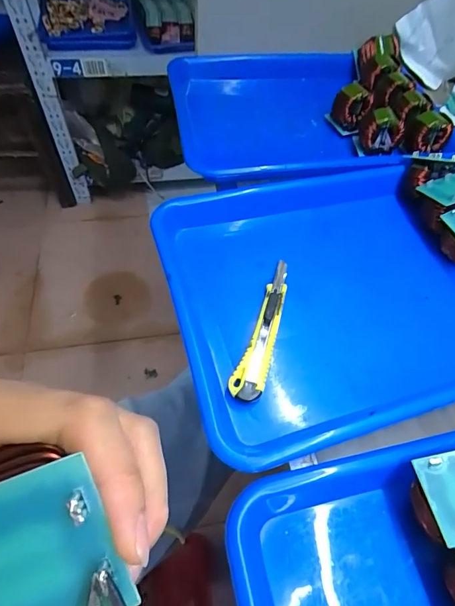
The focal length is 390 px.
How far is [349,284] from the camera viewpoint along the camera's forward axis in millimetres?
405

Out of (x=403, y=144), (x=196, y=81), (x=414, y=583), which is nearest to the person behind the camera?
(x=414, y=583)

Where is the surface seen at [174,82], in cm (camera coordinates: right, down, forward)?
(-6.7, -28.6, 51.9)

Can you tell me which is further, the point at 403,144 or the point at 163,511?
the point at 403,144

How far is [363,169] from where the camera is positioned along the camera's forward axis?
418 mm

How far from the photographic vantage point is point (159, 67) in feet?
3.64

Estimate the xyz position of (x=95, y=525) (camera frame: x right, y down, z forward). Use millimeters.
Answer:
(-33, 57, 103)

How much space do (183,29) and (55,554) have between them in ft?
4.24

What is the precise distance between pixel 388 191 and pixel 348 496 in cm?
31.8

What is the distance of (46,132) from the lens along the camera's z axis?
4.180 ft

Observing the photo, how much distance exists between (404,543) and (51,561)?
22.4 centimetres

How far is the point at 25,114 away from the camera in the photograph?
1254mm

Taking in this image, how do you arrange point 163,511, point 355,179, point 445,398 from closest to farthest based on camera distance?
1. point 163,511
2. point 445,398
3. point 355,179

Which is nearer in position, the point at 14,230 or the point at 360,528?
the point at 360,528

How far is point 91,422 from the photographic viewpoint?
110mm

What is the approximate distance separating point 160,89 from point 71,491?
1.52 m

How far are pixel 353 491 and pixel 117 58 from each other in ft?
4.04

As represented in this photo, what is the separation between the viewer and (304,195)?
0.40 metres

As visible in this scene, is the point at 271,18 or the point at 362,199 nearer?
the point at 362,199

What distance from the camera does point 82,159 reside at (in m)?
1.37

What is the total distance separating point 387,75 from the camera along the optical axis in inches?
19.72

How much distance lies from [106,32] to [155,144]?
333mm

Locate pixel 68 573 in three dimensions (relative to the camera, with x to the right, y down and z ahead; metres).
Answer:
(-0.040, 0.069, 0.103)
